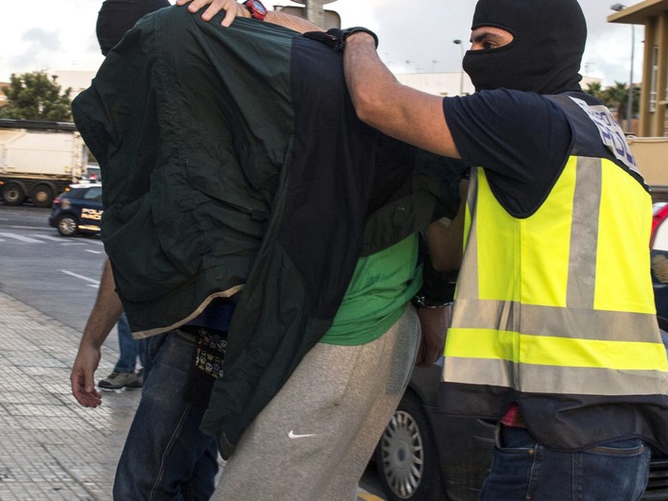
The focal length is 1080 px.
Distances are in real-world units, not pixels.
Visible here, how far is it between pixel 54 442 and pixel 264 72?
3.91 m

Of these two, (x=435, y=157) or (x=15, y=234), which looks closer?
(x=435, y=157)

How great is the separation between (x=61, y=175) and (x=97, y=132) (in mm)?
41093

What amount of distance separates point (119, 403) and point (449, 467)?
104 inches

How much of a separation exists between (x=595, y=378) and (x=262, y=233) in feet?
2.39

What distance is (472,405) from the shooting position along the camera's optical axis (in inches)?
85.9

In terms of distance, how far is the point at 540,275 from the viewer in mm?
2116

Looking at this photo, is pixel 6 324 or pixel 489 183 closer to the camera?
pixel 489 183

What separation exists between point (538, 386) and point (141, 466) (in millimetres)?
1034

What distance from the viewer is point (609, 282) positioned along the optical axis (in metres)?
2.14

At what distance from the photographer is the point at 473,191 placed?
7.26ft

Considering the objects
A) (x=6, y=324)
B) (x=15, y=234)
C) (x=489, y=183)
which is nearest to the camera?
(x=489, y=183)

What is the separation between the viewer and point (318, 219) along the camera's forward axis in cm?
221

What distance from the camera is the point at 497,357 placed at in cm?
218

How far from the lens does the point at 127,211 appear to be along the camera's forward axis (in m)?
2.34

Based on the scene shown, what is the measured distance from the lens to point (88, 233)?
28.4 metres

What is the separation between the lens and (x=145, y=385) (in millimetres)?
2680

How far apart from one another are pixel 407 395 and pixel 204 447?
3.17 meters

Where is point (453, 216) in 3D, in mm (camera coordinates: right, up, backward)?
(271, 76, -2443)

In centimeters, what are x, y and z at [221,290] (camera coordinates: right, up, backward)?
(-23, -8, -219)

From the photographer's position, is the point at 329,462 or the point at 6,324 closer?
the point at 329,462

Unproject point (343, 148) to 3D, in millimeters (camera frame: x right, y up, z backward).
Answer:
(19, 209, -2225)

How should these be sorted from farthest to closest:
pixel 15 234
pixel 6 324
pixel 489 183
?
pixel 15 234, pixel 6 324, pixel 489 183
